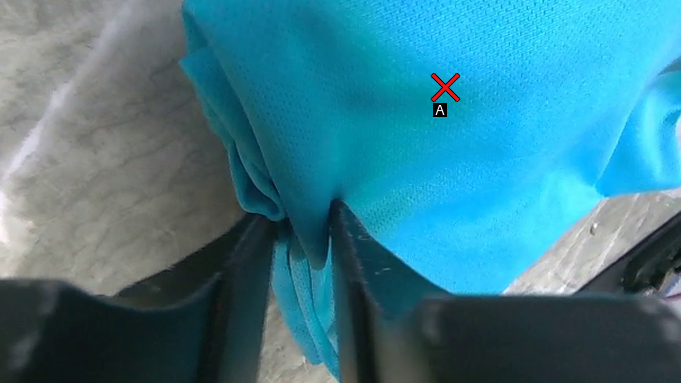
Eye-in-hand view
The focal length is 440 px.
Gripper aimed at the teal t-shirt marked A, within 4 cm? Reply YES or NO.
NO

